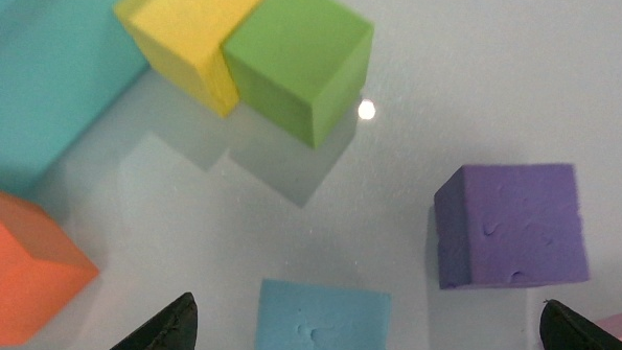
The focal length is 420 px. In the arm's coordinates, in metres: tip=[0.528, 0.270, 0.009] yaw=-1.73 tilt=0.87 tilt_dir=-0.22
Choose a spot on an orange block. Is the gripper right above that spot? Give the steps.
Orange block: pixel (45, 269)
Where the gripper would land: (338, 334)
Error right in the image ≈ -0.137 m
Error up in the image ≈ 0.028 m
Image right, in the arm's axes = (cos(yaw), sin(yaw)) = (cos(-1.73), sin(-1.73)) = (-0.159, -0.987)
Image up, in the arm's axes = (-sin(yaw), cos(yaw)) = (0.987, -0.159)
Move = error right · image right + error up · image up = -0.137 · (-0.159, -0.987) + 0.028 · (0.987, -0.159) = (0.049, 0.131) m
New position = tip + move = (0.528, 0.270) + (0.049, 0.131) = (0.577, 0.401) m
Length of the move = √(0.049² + 0.131²) = 0.140 m
Lined up (within 0.02 m)? 0.140 ≥ 0.02, so no
